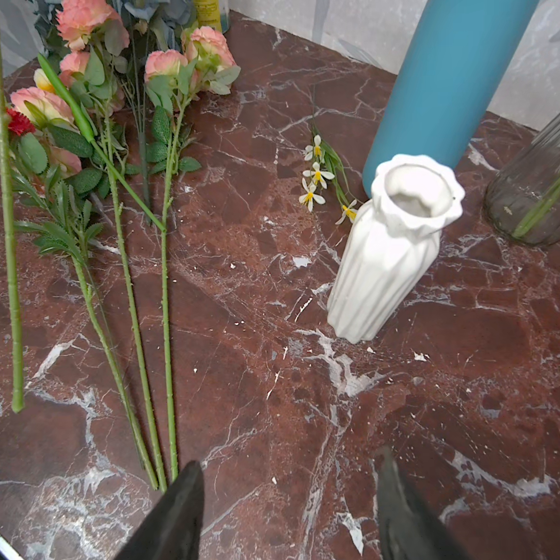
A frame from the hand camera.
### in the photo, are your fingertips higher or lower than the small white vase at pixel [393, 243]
lower

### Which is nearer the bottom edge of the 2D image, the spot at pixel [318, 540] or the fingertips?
the spot at pixel [318, 540]

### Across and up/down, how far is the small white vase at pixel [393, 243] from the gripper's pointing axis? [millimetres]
right 62 millimetres, up 25 millimetres

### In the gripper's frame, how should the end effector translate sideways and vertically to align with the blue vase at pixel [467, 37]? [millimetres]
right 131 millimetres, up 138 millimetres

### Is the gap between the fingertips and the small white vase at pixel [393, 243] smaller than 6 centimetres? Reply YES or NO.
NO

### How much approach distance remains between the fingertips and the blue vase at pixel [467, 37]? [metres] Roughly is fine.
0.23 metres

